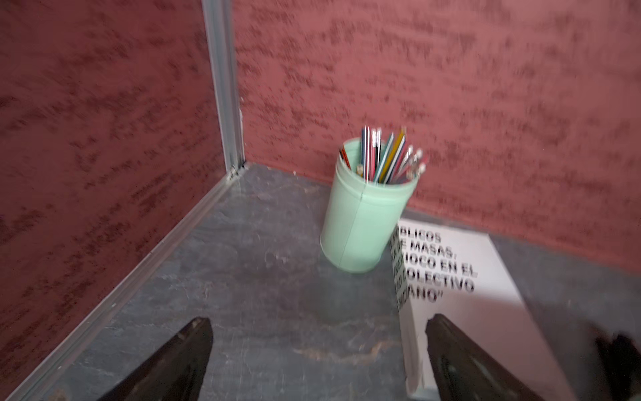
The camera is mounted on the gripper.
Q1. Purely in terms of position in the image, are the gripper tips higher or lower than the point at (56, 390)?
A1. higher

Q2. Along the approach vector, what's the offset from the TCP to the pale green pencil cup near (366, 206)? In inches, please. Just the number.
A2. 6.7

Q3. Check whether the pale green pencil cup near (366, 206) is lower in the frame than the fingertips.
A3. no

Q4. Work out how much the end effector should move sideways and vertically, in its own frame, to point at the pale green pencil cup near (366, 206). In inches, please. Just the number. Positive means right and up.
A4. 2.2, -1.5

